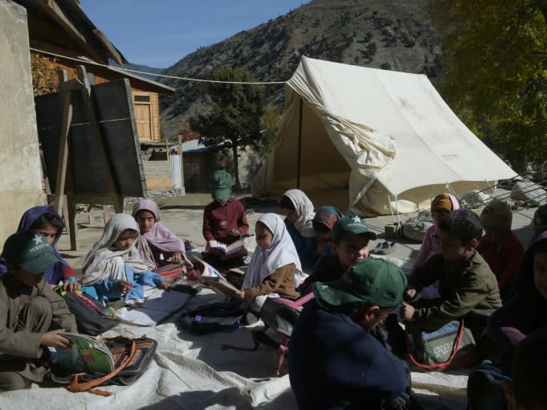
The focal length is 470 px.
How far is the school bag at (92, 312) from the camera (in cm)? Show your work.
Opposite edges: (62, 295), (104, 332)
Physical size ≈ 36.7 cm
Size in the image = √((104 − 62)² + (332 − 295)²) = 56 px
Distance = focal length × physical size ÷ size in the image = 470 × 36.7 ÷ 56 = 308.0 cm
